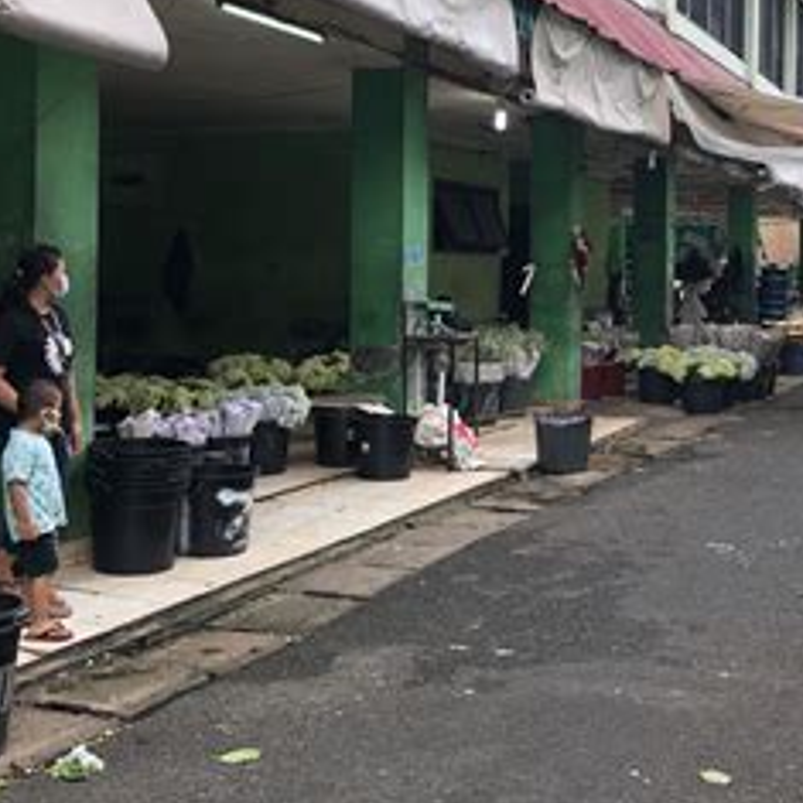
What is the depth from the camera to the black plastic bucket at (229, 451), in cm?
827.7
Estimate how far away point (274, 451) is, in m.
10.12
